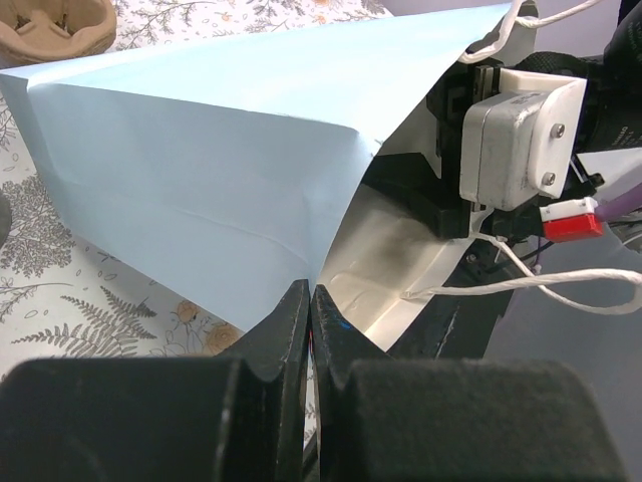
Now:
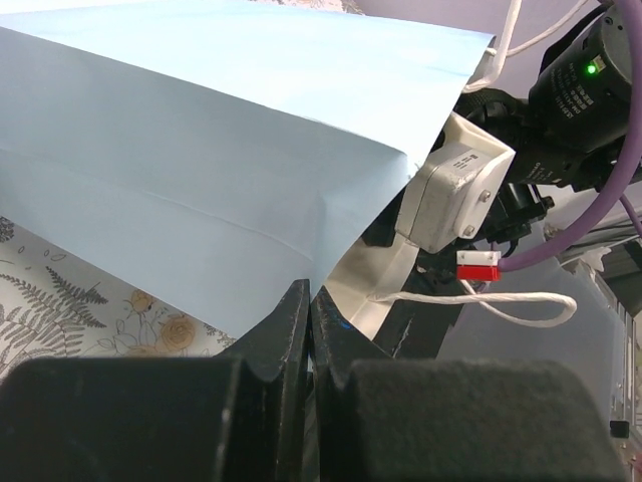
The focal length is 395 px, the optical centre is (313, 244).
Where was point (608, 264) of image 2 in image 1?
out of view
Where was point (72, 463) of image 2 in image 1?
on the gripper
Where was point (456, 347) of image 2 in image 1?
[507, 339]
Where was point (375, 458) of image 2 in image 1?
on the gripper
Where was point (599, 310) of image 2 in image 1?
out of view
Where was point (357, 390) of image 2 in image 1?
on the gripper
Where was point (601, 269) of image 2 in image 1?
out of view
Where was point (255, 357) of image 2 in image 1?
on the gripper
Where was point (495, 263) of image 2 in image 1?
moved
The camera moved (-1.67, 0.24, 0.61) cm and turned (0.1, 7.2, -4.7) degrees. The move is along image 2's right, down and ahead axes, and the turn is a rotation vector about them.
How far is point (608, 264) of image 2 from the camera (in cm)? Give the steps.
Match in image 1: out of view, so can't triangulate
Depth ~ 90.8 cm
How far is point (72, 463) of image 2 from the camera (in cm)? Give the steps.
Match in image 1: it moves with the camera, so can't triangulate
Depth ~ 2.8 cm
